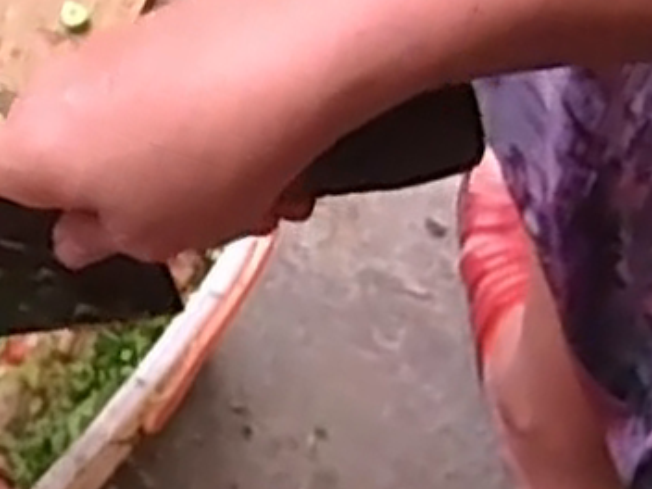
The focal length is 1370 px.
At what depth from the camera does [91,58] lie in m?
0.385

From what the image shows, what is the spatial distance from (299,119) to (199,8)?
48 mm

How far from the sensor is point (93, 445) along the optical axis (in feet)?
1.773

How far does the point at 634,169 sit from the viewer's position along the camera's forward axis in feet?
1.643

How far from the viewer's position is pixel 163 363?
1.832 feet

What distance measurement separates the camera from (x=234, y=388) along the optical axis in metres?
0.787

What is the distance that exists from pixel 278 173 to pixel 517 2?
0.075m

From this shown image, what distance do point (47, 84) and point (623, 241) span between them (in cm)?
23.9

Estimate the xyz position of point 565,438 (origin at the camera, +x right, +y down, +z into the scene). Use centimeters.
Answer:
(11.9, 9.7, 69.1)

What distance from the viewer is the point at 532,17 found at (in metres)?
0.361

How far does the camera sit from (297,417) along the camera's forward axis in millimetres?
789

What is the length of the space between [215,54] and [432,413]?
0.471 metres

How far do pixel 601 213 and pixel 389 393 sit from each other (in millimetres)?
306

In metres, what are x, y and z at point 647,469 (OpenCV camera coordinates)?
(0.119, 0.084, 0.516)

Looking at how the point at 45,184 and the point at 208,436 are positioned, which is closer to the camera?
the point at 45,184

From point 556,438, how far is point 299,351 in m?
0.176

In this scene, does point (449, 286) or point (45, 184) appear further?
point (449, 286)

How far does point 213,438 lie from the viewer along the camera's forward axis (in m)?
0.773

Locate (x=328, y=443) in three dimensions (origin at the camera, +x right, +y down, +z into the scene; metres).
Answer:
(0.002, 0.115, 0.787)

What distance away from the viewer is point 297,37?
35.4 cm
